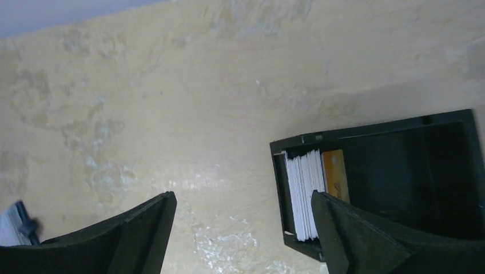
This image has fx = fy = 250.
1. To spot the black box at (372,128) near the beginning of an edge-to-edge sweep of the photo, should the sweep begin at the left or right edge?
right
2. Splitting the photo down the middle, which half would be safe to throw away if the gold card at (334,176) is needed, right or left?
left
